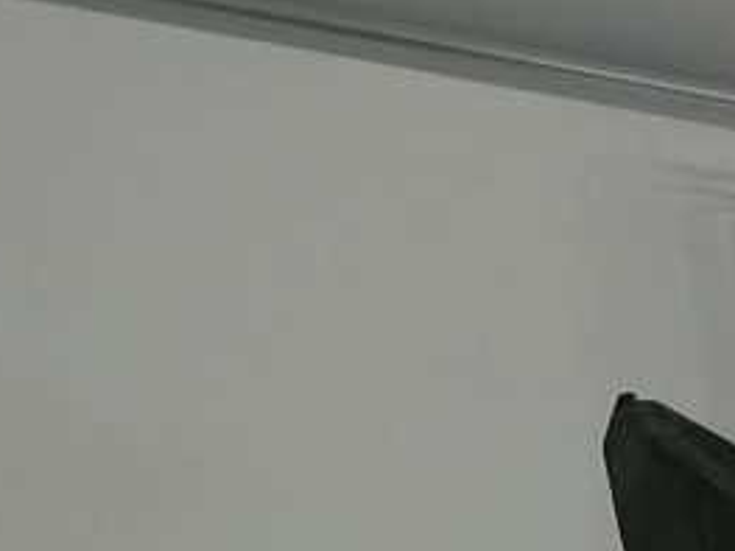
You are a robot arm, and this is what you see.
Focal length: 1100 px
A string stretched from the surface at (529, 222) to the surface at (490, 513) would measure 15.5cm.
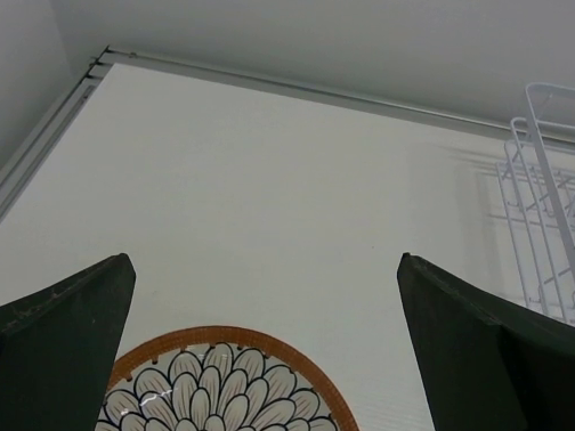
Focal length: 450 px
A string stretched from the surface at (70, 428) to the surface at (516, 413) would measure 9.5cm.
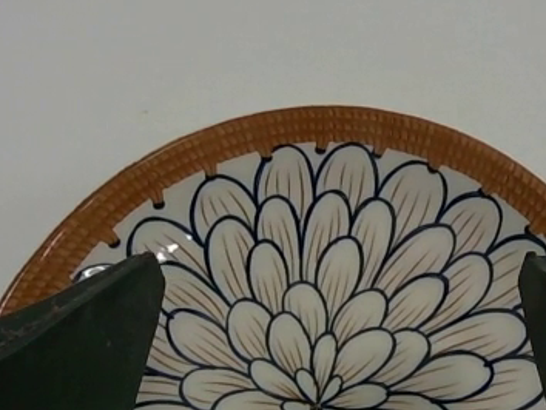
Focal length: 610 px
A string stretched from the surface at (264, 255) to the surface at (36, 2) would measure 20.4cm.
